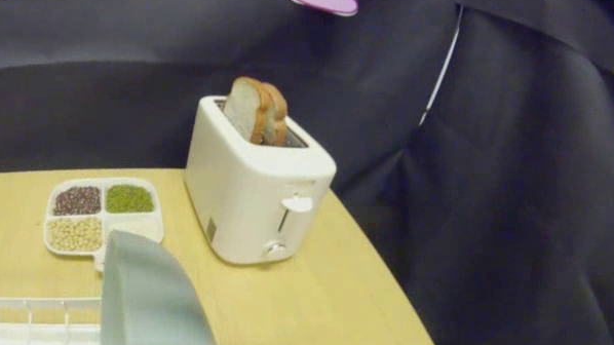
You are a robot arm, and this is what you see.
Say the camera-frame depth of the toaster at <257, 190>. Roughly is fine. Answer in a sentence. The toaster at <257, 190> sits about 35cm away.
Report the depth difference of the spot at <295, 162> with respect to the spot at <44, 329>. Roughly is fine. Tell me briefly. About 16cm.
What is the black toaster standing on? The toaster is white; it's on a table.
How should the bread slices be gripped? Pinch them gently near the top and lift straight up, so they don't get crushed or torn.
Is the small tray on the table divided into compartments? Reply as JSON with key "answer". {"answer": "yes"}
